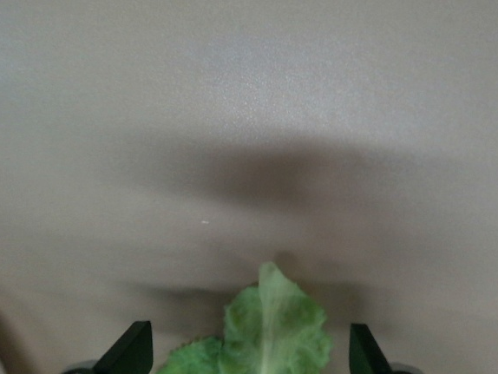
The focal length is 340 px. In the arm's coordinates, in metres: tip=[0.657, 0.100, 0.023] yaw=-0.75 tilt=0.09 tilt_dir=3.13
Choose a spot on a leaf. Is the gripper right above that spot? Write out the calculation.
Leaf: at (271, 360)
Where the gripper would land: (258, 313)
Offset right in the picture ≈ 0.006 m
Offset up in the picture ≈ -0.027 m
Picture right, in the arm's axes = (cos(yaw), sin(yaw)) = (cos(-0.75), sin(-0.75)) = (0.732, -0.682)
Picture up, in the arm's axes = (-sin(yaw), cos(yaw)) = (0.682, 0.732)
Move = offset right × picture right + offset up × picture up = 0.006 × (0.732, -0.682) + (-0.027) × (0.682, 0.732) = (-0.014, -0.024) m
New position = tip + move = (0.657, 0.100) + (-0.014, -0.024) = (0.643, 0.076) m
Distance to move = √((-0.014)² + (-0.024)²) = 0.028 m
Lined up (within 0.02 m)? 0.028 ≥ 0.02, so no
